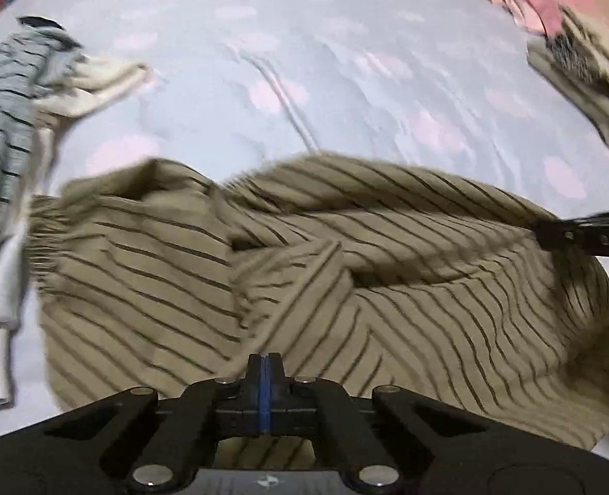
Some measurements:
### Tell me whether the surface at <474, 449> is closer to the camera than the surface at <141, 58>.
(A) Yes
(B) No
A

### Does the gap between the lens and the surface at <245, 35> exceed 20 centimeters?
(A) No
(B) Yes
B

### Tell me how far it is between the surface at <141, 58> and the surface at <245, 35>.
(A) 21.9 centimeters
(B) 14.8 centimeters
B

### What distance is the surface at <5, 270> from the camera at?
(A) 11.4 centimeters
(B) 3.5 centimeters
(C) 20.5 centimeters
(D) 6.3 centimeters
C

### How far away does the surface at <34, 380> sit from the point where this was shot?
(A) 36.7 centimeters
(B) 10.1 centimeters
(C) 19.3 centimeters
C

